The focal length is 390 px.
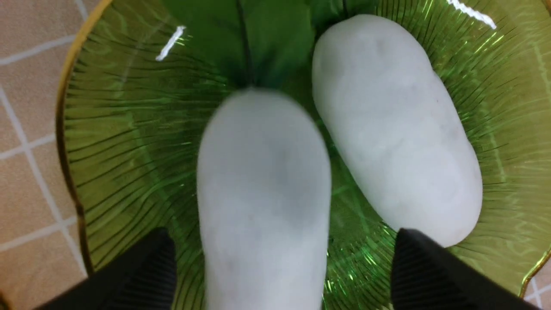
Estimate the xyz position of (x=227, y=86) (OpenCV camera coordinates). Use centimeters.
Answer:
(-2.4, -3.6, 19.0)

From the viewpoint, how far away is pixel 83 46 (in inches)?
5.78

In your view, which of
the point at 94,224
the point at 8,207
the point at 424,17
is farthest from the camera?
the point at 424,17

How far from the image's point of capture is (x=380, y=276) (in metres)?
0.220

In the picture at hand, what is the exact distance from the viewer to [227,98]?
0.192 metres

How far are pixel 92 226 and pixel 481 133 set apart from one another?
20.7 cm

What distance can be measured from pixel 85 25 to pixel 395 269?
0.140 m

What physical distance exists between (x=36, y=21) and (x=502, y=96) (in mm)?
238

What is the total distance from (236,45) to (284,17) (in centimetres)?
2.6

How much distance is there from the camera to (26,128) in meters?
0.176

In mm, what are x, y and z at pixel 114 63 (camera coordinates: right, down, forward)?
(-65, -39, 156)

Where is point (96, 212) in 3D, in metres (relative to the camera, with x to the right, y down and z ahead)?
(-0.071, 0.021, 0.155)

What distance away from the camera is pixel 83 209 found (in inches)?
5.92

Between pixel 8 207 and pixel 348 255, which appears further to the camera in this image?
pixel 348 255

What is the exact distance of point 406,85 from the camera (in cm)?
16.2

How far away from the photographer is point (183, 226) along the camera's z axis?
18.9 cm

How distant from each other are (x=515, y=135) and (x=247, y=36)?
0.517 ft

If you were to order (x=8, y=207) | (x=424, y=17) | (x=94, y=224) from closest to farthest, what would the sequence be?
(x=94, y=224) → (x=8, y=207) → (x=424, y=17)

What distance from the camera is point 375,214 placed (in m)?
0.218

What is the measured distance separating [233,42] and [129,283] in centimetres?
12.6

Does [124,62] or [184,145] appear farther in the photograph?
[184,145]

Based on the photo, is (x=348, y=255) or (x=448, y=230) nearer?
(x=448, y=230)

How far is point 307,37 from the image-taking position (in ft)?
0.625
